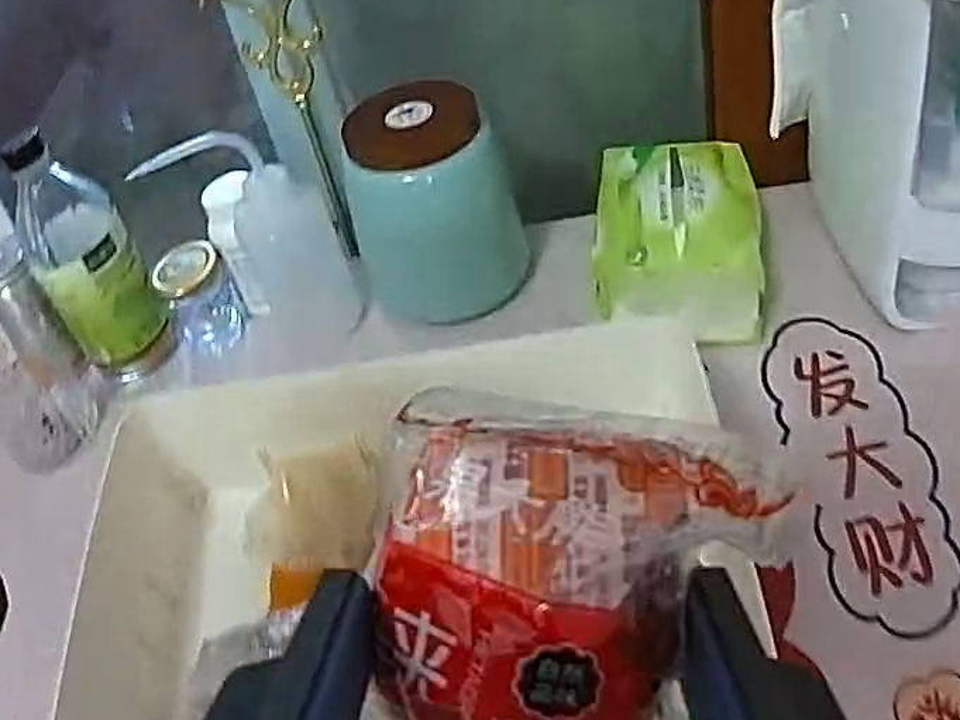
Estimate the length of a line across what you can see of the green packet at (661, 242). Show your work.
Physical size ~ 10.2 cm
Endpoints: (595, 242), (761, 242)
Apparent size = 761 - 595 = 166 px
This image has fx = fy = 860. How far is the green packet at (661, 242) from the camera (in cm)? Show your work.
Depth = focal length * physical size / apparent size = 860 * 10.2 / 166 = 52.8 cm
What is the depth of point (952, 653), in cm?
36.8
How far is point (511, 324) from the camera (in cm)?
56.6
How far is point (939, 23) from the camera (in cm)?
34.7
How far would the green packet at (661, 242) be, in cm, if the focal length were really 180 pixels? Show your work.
Depth = focal length * physical size / apparent size = 180 * 10.2 / 166 = 11.1 cm
